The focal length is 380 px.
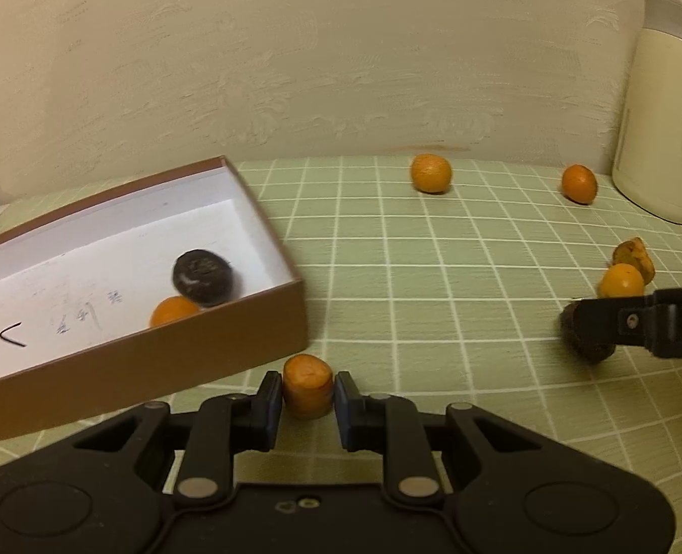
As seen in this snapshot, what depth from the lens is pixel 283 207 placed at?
327mm

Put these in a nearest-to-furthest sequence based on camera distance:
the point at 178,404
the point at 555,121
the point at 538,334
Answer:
the point at 178,404
the point at 538,334
the point at 555,121

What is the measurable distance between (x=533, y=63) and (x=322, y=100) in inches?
10.39

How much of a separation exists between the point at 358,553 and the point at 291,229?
26.8 centimetres

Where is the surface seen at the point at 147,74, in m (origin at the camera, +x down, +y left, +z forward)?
(-0.257, 0.235, 0.372)

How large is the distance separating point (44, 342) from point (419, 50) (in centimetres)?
45.3

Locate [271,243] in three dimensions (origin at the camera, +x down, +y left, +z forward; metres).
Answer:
(-0.019, 0.039, 0.209)

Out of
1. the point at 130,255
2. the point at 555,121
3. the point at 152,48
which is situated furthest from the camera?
the point at 555,121

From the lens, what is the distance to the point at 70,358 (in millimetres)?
131

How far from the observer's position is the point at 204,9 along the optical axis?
32.9 cm

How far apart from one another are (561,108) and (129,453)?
1.718 ft

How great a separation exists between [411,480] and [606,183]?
0.487m

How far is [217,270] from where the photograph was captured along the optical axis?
21.8 centimetres

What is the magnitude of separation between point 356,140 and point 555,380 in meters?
0.354

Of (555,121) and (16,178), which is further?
(16,178)

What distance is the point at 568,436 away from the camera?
14.4 cm

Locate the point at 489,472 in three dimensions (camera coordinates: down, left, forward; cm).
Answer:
(3.8, -3.0, 6.2)

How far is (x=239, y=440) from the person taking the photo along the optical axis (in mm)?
95

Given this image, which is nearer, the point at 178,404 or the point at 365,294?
the point at 178,404

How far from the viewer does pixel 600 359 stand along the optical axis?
0.172 metres

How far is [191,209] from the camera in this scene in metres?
0.329

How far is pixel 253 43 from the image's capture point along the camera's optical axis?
358 mm
